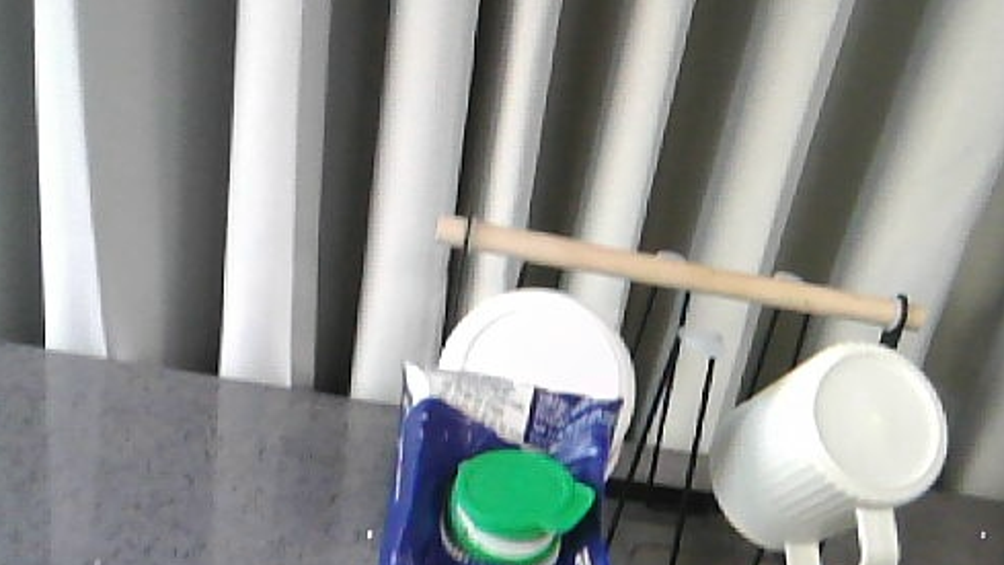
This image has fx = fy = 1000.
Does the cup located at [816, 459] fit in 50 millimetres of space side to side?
no
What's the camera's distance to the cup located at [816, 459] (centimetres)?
Somewhere near 43 centimetres.
